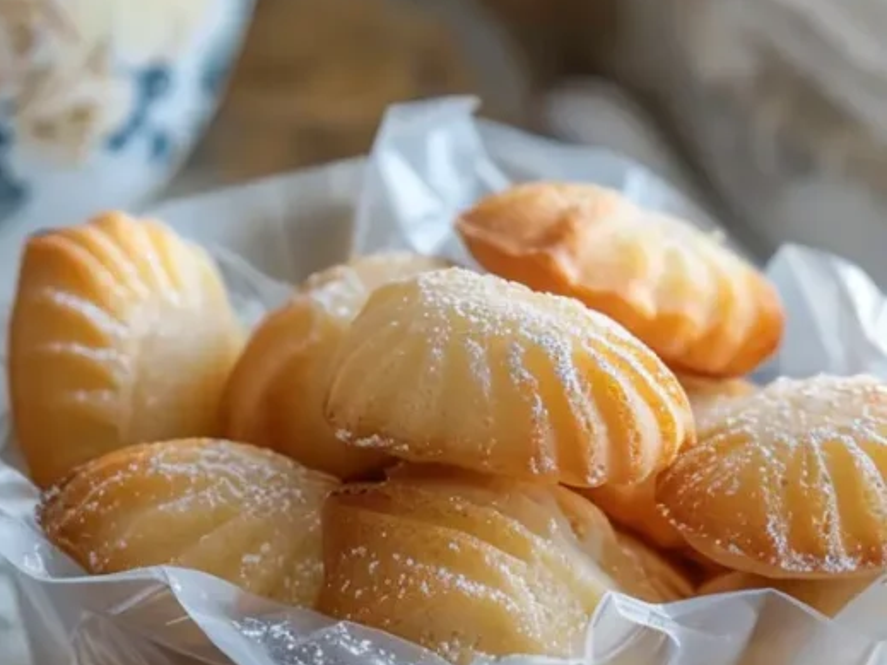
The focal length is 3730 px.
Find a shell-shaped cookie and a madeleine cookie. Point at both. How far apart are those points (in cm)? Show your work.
Shell-shaped cookie: at (505, 385), depth ≈ 65.5 cm
Madeleine cookie: at (474, 563), depth ≈ 65.2 cm
Difference in the image plane ≈ 3.1 cm
Depth difference = 65.5 − 65.2 = 0.3 cm
Total distance = √(difference in the image plane² + depth difference²) = √(3.1² + 0.3²) = 3.1 cm
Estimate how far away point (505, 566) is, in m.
0.653
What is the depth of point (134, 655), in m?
0.674
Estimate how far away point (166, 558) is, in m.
0.667
